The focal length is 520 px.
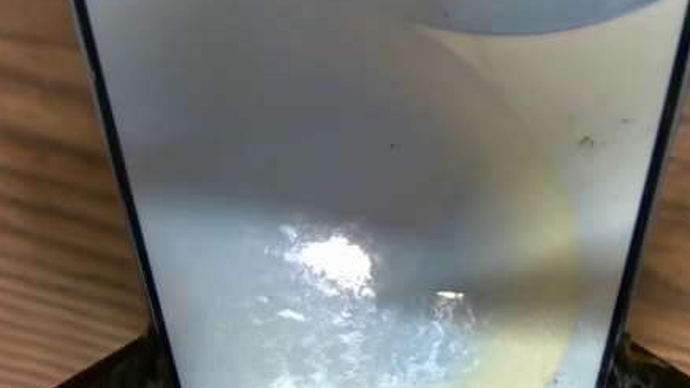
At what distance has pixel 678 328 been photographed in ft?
0.29

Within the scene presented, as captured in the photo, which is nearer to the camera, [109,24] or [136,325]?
[109,24]

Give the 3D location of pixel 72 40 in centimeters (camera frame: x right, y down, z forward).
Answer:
(-3.8, -2.2, 7.5)

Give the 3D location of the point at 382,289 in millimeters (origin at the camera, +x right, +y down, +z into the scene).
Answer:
(6, 14, 77)

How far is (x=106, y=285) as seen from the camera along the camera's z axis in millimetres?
95

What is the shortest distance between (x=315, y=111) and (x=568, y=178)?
0.04m

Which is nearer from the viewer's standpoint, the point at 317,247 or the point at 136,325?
the point at 317,247

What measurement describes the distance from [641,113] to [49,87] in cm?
8.3

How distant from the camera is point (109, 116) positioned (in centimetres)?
7.1

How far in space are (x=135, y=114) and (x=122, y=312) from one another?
4.5 cm

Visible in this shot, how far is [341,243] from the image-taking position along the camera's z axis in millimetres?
74

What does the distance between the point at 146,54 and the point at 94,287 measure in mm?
49

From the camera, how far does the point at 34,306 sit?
99mm

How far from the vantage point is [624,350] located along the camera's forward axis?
0.08m

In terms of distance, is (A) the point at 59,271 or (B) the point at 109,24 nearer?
(B) the point at 109,24

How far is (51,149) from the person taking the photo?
83mm

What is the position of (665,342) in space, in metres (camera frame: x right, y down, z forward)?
(0.059, 0.028, 0.090)

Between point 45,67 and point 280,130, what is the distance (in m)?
0.04

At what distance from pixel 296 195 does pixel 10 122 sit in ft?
0.15

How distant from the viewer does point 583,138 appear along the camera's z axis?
6.4 cm

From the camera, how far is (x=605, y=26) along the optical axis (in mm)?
57
